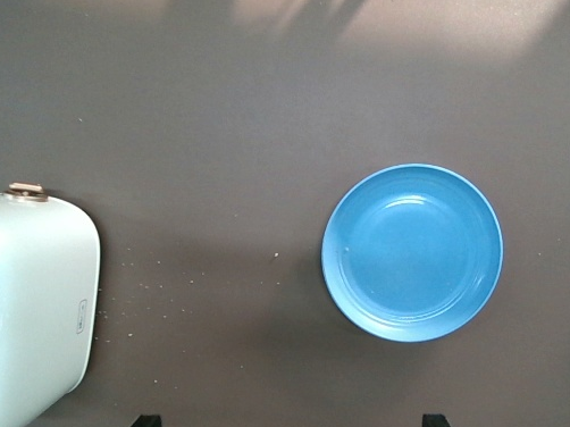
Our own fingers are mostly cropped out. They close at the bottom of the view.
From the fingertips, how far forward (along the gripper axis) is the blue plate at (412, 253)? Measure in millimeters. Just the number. 339
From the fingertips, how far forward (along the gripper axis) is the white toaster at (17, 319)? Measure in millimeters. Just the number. 198
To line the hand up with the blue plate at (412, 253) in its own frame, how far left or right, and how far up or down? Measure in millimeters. 113 to the right; 36 up
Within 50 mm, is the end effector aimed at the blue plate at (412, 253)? no
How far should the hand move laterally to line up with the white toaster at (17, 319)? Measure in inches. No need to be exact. 10 to the left
